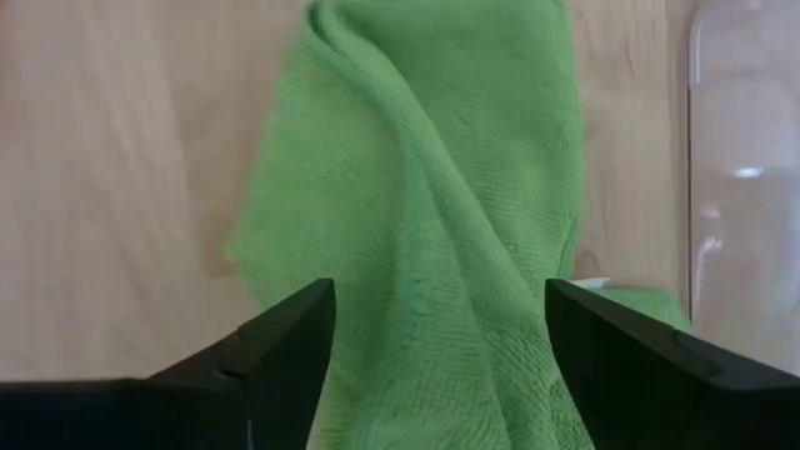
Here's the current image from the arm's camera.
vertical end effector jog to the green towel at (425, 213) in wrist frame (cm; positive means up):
0.9
